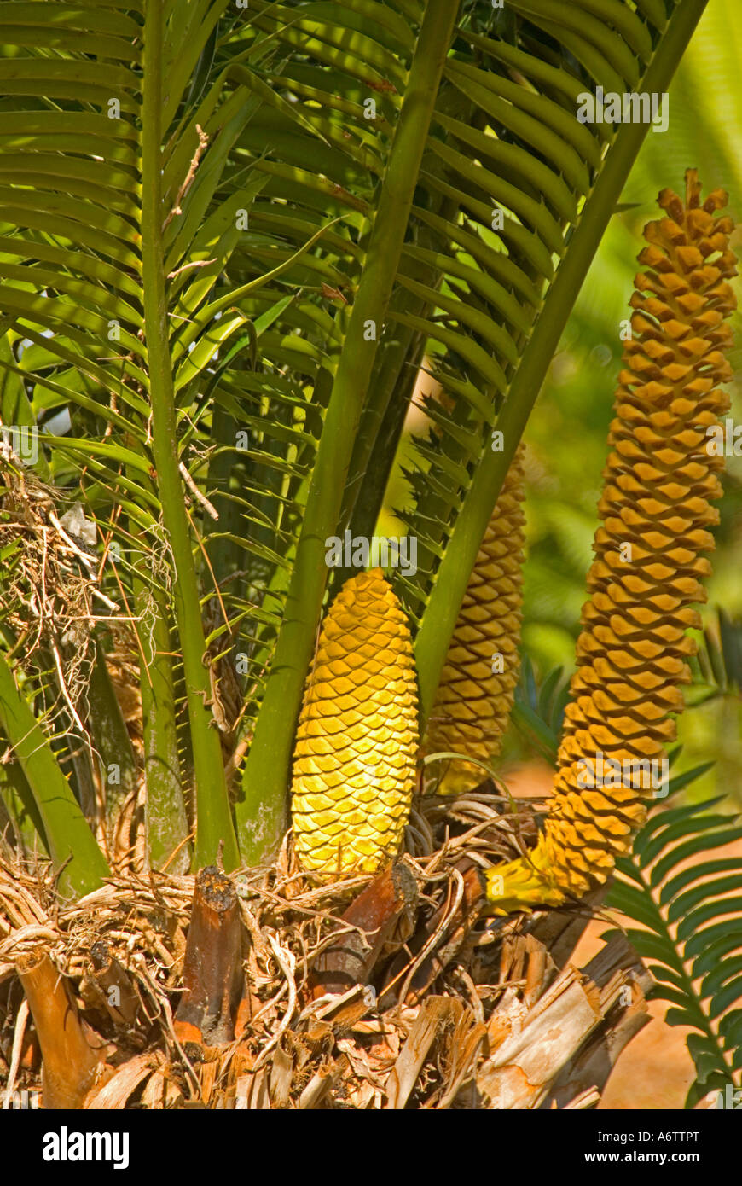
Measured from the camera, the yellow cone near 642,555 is 93.4 centimeters away.
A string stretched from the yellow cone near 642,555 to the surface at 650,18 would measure 34.4 centimeters.
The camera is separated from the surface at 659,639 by 94.7 centimeters.
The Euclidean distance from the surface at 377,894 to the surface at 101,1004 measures 20.0 centimeters.
